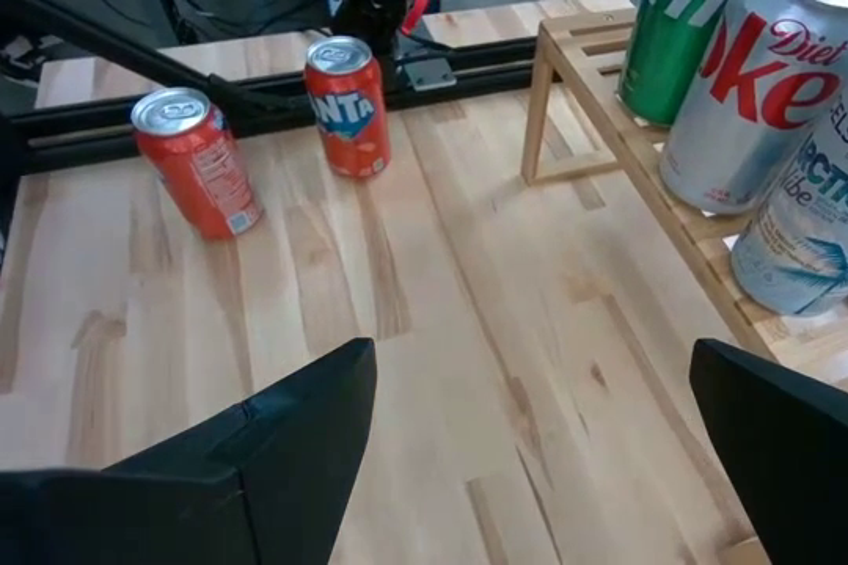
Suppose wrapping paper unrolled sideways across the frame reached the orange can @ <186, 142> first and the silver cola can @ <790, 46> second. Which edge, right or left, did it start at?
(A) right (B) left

(B) left

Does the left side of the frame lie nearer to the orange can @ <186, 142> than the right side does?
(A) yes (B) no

(A) yes

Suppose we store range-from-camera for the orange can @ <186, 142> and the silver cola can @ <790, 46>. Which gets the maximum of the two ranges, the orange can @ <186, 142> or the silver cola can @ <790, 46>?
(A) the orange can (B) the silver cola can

(A) the orange can

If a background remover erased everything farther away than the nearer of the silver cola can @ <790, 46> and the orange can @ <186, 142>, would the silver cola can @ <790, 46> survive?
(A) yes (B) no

(A) yes

